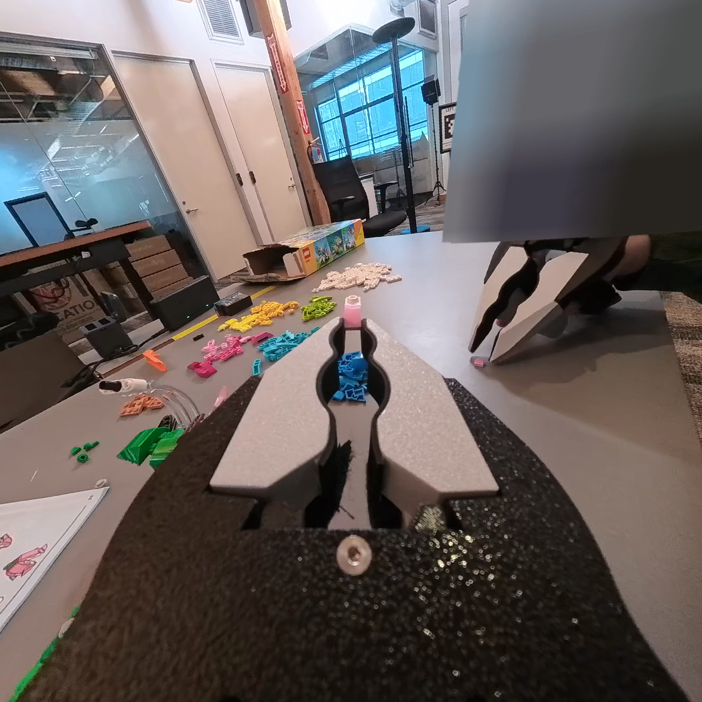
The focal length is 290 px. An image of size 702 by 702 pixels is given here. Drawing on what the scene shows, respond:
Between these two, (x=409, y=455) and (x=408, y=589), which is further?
(x=409, y=455)

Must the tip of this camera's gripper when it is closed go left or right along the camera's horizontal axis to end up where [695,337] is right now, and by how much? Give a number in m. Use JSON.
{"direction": "right", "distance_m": 1.411}

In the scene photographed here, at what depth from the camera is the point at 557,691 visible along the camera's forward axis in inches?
1.47

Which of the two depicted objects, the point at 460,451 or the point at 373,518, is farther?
the point at 373,518

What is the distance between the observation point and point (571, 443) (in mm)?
178

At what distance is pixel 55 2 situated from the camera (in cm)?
258.3

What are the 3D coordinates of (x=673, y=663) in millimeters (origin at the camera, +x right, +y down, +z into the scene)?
(111, 107, 101)

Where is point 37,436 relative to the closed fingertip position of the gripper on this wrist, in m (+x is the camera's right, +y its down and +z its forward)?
(-0.340, 0.108, 0.168)

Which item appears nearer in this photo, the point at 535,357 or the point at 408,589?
the point at 408,589

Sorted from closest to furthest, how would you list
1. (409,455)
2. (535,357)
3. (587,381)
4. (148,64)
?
1. (409,455)
2. (587,381)
3. (535,357)
4. (148,64)

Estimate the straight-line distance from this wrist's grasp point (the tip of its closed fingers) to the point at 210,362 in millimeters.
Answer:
284

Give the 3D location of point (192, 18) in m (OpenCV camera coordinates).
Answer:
(-1.846, -3.873, 3.430)

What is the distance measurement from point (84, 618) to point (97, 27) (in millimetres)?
4822

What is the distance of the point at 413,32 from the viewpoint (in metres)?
4.804

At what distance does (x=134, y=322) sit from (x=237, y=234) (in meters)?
1.895

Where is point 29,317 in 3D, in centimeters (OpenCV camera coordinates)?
(-135.6, -14.0, 124.2)

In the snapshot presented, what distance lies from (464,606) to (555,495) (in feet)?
0.109

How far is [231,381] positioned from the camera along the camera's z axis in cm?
33.1

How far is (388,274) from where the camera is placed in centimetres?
53.4

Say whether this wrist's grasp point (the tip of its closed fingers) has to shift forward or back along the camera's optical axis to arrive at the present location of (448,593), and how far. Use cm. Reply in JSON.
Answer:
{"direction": "back", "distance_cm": 10.7}

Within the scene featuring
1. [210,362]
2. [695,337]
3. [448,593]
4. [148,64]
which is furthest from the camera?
[148,64]

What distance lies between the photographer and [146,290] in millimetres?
1826

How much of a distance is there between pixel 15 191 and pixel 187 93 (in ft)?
7.051

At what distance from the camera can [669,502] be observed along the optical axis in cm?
14.1

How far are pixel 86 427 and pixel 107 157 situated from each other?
13.833 ft

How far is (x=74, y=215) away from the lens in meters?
2.973

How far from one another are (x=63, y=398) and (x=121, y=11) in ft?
15.381
